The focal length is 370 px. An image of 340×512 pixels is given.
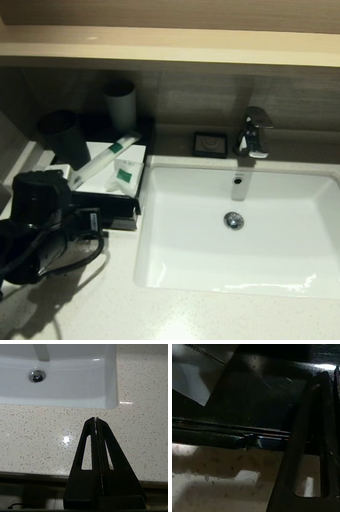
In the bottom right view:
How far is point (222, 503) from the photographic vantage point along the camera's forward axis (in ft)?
0.526

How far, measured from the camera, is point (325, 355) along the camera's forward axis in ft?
0.481

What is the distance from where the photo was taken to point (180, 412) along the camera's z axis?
0.501 feet

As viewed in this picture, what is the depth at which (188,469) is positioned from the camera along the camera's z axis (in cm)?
16.1

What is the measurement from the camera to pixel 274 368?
0.487ft

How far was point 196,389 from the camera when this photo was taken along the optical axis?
5.94 inches

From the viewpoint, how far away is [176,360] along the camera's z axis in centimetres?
14.9

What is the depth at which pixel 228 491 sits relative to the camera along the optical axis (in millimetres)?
160

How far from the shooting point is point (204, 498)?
0.161 m
